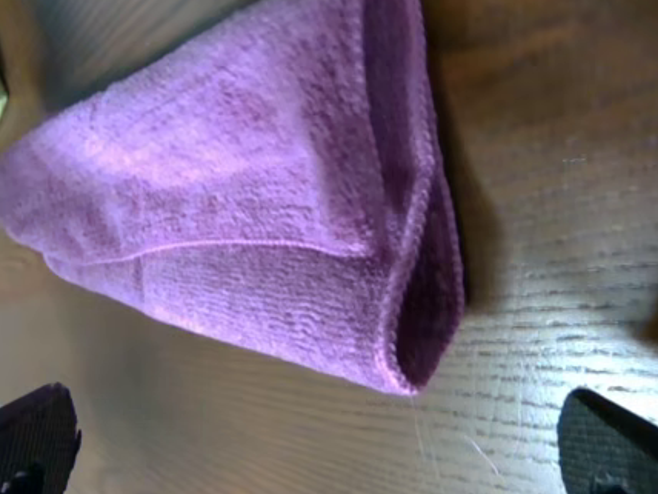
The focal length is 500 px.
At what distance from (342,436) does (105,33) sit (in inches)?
8.66

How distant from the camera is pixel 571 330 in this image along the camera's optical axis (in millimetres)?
116

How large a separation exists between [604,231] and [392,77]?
0.188ft

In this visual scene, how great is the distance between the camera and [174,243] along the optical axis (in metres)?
0.196

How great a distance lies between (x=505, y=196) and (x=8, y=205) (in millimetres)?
306

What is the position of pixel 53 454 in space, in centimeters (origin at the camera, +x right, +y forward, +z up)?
(-4.9, 8.6, -3.7)

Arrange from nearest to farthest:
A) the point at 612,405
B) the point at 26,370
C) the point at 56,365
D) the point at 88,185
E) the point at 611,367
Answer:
the point at 612,405
the point at 611,367
the point at 88,185
the point at 56,365
the point at 26,370

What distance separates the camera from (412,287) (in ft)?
0.384

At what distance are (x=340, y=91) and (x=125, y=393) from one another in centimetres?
30.4

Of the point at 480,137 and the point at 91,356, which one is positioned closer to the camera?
the point at 480,137

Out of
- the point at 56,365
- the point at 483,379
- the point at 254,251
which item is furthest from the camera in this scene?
the point at 56,365

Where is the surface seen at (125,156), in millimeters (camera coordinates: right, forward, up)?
(-83, 199, 37)

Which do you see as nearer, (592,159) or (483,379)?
(592,159)

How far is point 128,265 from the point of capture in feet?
0.785

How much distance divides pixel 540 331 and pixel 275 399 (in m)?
0.123

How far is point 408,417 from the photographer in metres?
0.159

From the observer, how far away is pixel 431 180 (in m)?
0.121

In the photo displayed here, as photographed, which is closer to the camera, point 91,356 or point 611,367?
point 611,367

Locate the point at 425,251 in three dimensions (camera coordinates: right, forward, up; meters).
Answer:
(0.023, 0.121, -0.001)

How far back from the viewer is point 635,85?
9.6 centimetres

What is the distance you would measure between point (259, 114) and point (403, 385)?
0.076m

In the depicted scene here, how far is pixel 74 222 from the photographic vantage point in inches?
10.48

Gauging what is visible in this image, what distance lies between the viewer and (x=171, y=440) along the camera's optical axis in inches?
11.87
